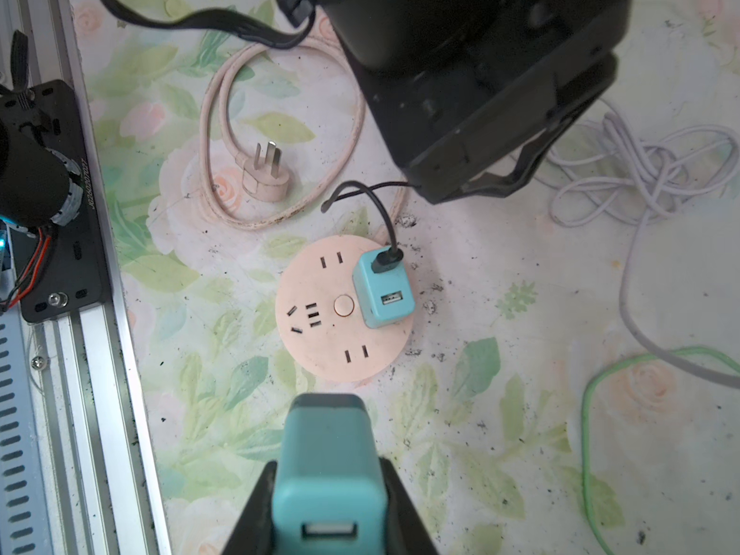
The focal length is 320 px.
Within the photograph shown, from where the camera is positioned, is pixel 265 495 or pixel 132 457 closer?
pixel 265 495

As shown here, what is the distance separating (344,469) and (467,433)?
8.00 inches

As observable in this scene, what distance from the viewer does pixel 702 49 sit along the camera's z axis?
0.327m

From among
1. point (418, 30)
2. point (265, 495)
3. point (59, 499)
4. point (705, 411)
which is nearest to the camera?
point (265, 495)

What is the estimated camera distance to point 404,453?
0.240 meters

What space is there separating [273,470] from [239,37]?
34.7cm

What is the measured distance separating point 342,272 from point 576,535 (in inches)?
9.62

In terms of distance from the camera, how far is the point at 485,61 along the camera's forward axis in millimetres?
101

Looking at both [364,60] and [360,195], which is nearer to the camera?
[364,60]

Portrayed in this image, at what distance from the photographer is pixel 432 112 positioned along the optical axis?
106mm

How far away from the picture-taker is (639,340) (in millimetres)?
273

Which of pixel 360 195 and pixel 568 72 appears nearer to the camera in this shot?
pixel 568 72

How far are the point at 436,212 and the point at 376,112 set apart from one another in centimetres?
16.9

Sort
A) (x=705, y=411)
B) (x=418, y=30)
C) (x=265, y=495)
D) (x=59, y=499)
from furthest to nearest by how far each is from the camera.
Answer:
(x=705, y=411)
(x=59, y=499)
(x=418, y=30)
(x=265, y=495)

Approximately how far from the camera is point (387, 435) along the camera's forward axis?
24.1 cm

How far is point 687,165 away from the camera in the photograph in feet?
1.002

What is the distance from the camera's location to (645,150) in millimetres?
303

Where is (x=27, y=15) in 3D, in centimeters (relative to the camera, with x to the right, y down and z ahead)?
(-33.0, -23.7, 28.0)

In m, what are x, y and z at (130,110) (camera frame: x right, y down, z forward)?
(-0.219, -0.142, 0.271)

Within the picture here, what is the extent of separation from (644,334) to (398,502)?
0.286m

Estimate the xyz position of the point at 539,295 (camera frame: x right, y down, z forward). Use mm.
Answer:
(132, 14, 273)

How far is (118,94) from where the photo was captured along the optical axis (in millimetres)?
273

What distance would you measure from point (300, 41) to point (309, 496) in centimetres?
33.3
